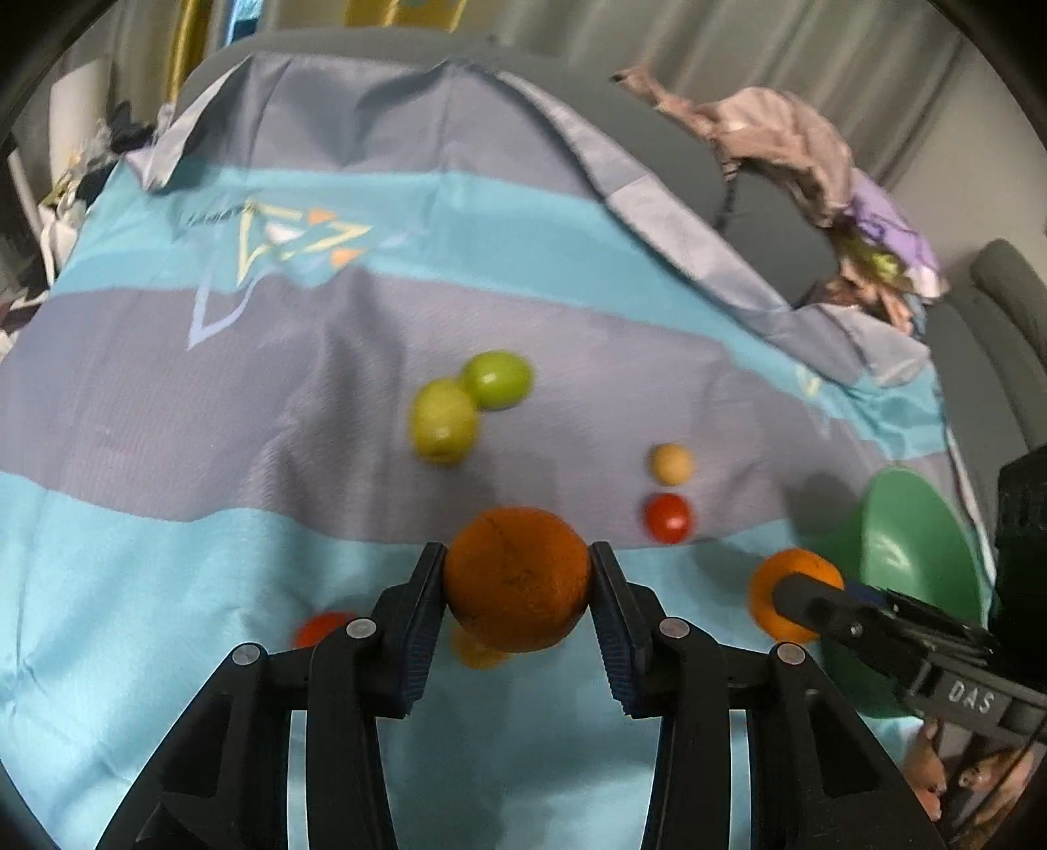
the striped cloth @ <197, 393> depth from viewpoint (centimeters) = 17.0
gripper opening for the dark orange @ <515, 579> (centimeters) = 3.9
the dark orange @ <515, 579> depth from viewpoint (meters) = 0.096
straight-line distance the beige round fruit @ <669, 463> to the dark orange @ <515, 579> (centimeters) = 16.5
